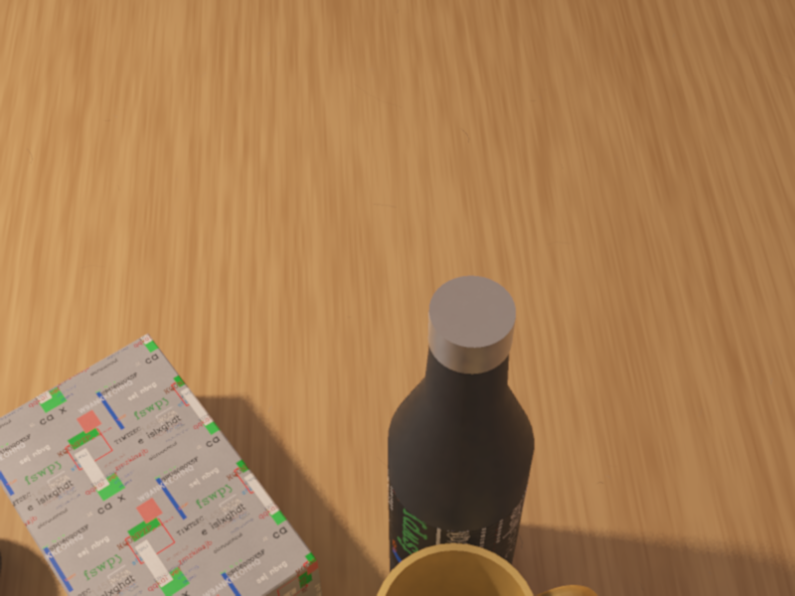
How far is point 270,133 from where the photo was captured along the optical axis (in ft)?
2.537

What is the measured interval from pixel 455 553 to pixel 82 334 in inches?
11.40

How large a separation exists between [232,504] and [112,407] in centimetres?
8.0

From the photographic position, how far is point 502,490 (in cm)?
47.2

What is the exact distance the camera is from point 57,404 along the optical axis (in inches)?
23.00

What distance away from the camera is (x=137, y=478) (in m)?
0.561

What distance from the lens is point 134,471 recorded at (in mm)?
563

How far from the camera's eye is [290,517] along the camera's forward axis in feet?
2.032

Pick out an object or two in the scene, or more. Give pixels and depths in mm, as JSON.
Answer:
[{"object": "bottle", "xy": [461, 431], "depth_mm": 449}]

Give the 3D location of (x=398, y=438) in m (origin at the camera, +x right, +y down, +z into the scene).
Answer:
(0.001, 0.056, 0.477)

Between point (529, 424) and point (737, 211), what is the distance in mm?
312

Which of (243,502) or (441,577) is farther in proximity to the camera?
(243,502)

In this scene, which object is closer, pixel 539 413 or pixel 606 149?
pixel 539 413

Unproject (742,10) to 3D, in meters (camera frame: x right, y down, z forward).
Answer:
(0.242, -0.201, 0.840)

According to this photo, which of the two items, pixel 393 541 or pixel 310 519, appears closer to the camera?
pixel 393 541

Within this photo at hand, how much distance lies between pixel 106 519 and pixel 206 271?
7.85 inches

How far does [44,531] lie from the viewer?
1.791ft

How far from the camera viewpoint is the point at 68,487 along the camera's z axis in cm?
55.9
